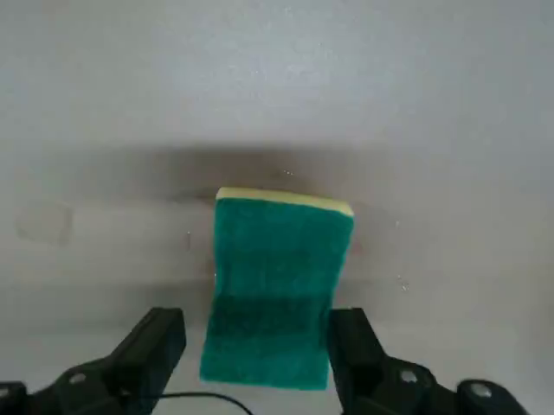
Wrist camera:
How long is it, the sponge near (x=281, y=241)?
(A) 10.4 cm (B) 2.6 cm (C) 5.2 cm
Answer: (A)
